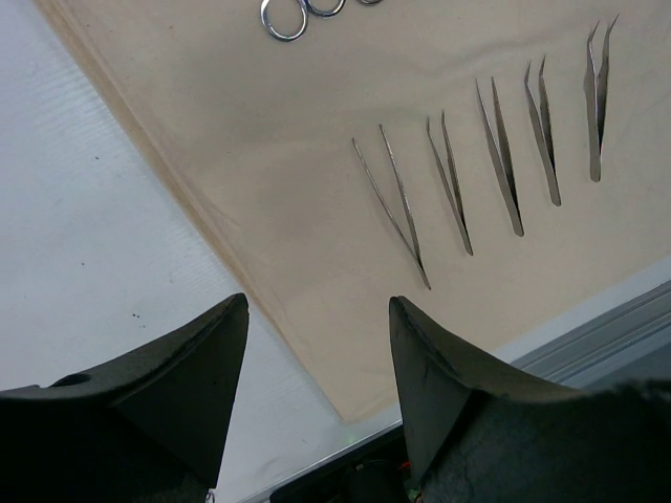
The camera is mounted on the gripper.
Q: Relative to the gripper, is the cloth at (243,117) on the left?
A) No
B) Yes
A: B) Yes
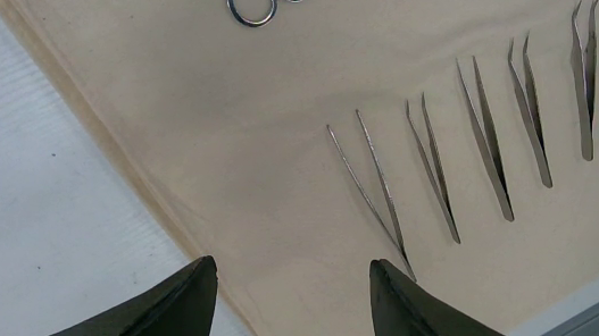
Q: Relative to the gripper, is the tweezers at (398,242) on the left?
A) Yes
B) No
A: B) No
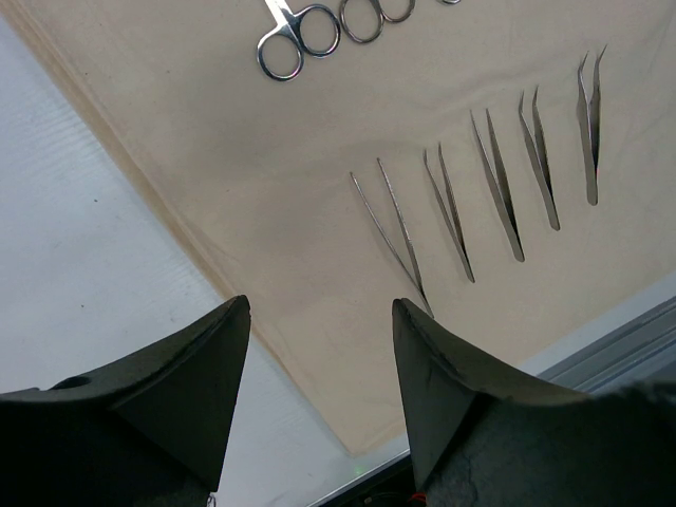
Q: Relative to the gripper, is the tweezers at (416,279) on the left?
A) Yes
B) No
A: B) No
